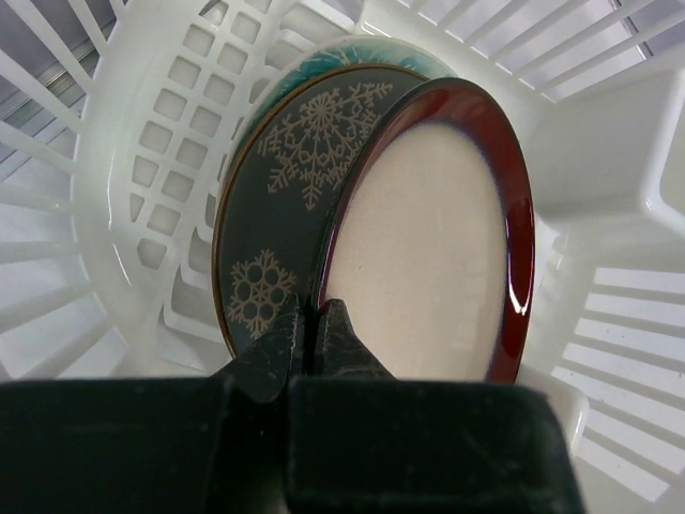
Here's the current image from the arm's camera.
- What's the depth of pixel (376,175) in this frame?
- 17.2 centimetres
- What's the depth of pixel (322,31) in this frame?
- 24.5 centimetres
- What's the depth of pixel (389,54) in this frame?
- 23.4 centimetres
- What's the depth of pixel (500,161) in this frame?
- 23.6 centimetres
